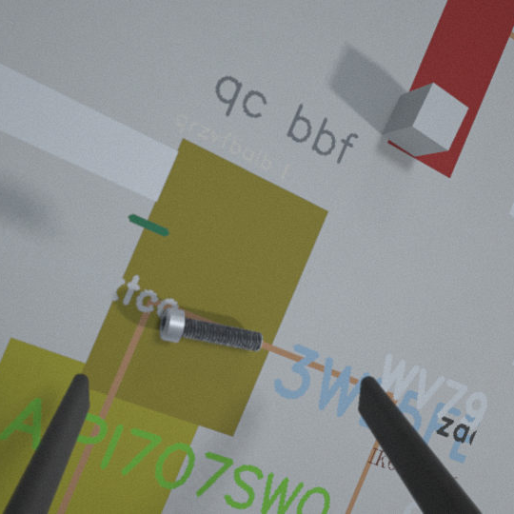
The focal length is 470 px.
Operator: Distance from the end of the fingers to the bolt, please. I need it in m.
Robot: 0.041 m
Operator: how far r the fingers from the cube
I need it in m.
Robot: 0.131 m
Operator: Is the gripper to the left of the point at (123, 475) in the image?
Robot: no
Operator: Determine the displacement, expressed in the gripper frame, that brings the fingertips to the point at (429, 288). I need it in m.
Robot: right 0.098 m; up 0.009 m; forward 0.077 m
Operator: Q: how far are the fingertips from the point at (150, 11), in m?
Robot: 0.138 m
